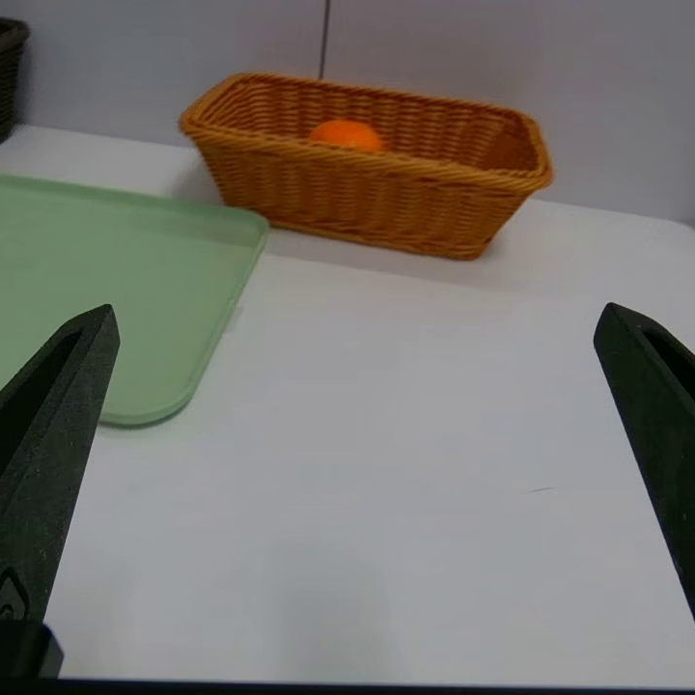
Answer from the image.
Prompt: Sanity check: how long is the tan basket at (426, 196) really, in m? Digits only.
Response: 0.255

